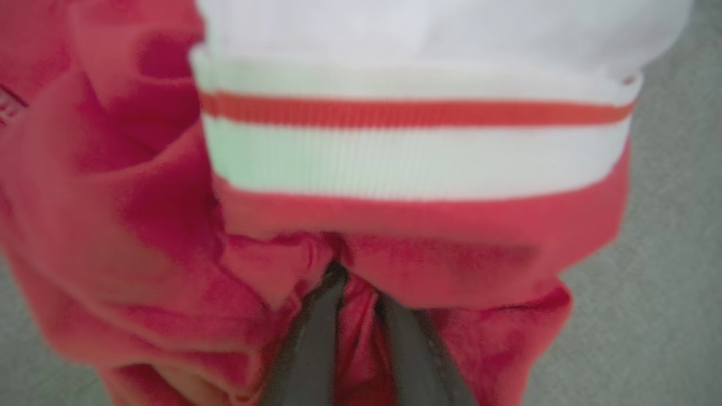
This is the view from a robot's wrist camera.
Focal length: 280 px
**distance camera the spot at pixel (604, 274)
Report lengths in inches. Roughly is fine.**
4 in

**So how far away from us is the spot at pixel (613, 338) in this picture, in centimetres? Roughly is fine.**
11 cm

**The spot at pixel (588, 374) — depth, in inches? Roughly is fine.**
4 in

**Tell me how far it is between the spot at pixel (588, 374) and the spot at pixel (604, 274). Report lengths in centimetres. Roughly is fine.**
4 cm

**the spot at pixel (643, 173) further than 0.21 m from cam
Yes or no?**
no

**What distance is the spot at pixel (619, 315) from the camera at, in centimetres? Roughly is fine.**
11 cm

